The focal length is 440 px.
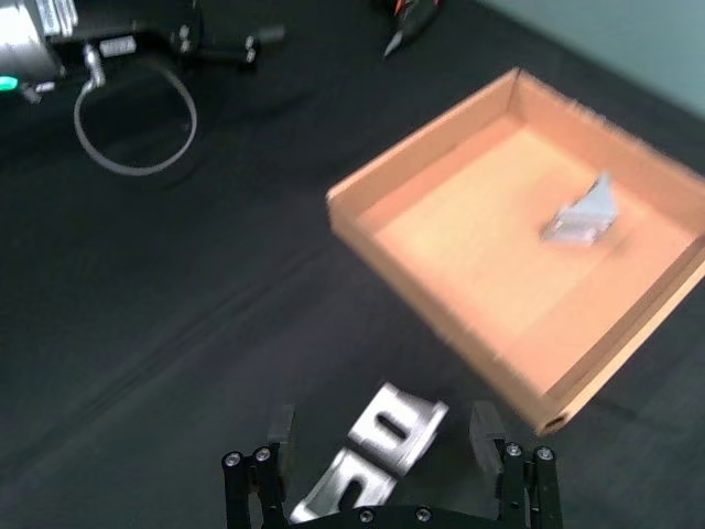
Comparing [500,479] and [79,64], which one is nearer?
[500,479]

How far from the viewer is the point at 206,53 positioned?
0.289 m

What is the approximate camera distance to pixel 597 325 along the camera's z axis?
28.2 cm

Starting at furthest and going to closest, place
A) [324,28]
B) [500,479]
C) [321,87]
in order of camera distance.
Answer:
[324,28] → [321,87] → [500,479]

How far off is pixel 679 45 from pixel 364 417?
1.399 feet

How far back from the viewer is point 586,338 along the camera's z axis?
0.911 ft

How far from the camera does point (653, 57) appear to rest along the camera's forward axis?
1.327 feet

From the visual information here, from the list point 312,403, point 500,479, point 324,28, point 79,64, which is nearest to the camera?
point 500,479

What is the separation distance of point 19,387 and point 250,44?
0.272 m

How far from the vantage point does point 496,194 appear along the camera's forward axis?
34.0cm

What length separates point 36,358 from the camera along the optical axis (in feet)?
0.933

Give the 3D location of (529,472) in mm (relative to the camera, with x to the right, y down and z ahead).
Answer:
(54, 63, 130)

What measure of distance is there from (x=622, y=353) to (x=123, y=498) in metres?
0.287

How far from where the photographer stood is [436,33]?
1.484ft

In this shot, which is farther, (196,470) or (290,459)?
(196,470)

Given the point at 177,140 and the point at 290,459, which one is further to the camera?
the point at 177,140

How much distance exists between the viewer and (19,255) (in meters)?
0.325

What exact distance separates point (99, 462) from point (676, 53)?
0.557 metres

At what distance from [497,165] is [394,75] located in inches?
5.71

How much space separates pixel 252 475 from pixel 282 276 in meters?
0.188

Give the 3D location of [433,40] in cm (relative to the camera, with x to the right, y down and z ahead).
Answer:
(8.5, -23.4, 44.7)

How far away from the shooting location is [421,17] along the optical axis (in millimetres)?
439

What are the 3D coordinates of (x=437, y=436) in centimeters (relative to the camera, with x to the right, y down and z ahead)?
(5.0, 10.0, 25.3)
